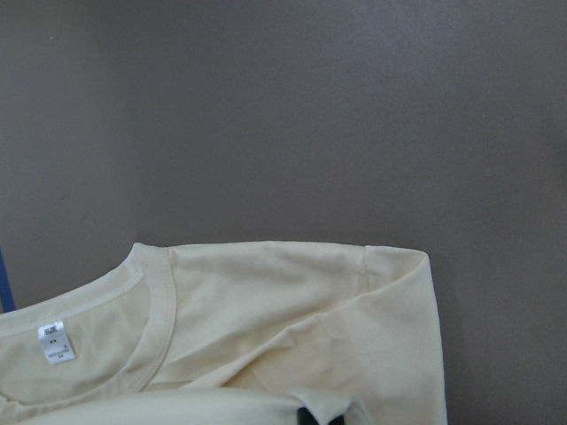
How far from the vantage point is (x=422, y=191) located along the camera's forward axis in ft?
0.708

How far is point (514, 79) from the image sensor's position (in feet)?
0.676

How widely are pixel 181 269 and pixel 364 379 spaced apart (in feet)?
0.396

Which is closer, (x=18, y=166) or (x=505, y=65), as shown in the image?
(x=505, y=65)

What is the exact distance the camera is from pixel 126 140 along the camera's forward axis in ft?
0.838

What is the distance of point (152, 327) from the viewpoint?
0.248 m

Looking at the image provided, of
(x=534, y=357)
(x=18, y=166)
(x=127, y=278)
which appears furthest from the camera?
(x=18, y=166)

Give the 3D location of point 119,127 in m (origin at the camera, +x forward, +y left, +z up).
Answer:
(0.257, 0.104, 0.053)

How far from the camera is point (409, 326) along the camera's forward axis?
0.213 m

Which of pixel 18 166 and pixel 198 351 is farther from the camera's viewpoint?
pixel 18 166

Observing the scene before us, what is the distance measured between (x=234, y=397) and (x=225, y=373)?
0.119ft

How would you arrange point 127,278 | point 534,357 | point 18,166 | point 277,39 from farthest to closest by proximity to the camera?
point 18,166
point 127,278
point 277,39
point 534,357

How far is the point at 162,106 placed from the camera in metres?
0.250

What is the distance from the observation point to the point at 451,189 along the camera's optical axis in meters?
0.213

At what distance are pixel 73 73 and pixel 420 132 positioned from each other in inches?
8.63

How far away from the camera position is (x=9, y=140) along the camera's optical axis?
10.85 inches

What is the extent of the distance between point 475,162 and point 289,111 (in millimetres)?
102

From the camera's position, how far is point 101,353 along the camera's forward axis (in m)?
0.257

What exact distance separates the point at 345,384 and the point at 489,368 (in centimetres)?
7.4

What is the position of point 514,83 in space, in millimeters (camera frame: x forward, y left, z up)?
(206, -116, 64)

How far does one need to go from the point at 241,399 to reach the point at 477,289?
0.130 metres

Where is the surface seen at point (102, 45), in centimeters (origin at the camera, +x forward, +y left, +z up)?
(25.9, 11.6, 10.5)

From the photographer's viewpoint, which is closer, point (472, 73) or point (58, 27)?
point (472, 73)
